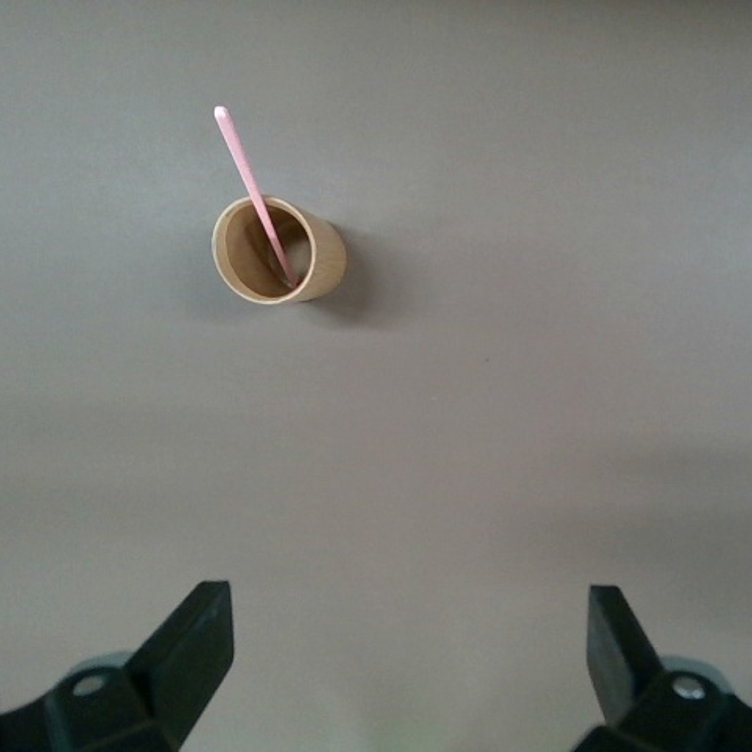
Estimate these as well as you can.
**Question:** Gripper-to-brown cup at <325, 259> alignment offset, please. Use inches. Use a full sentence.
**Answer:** The alignment correction needed for the brown cup at <325, 259> in the end effector's frame is 3.7 in left and 4.6 in up.

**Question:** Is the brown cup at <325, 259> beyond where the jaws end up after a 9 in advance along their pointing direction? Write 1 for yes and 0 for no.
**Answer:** 1

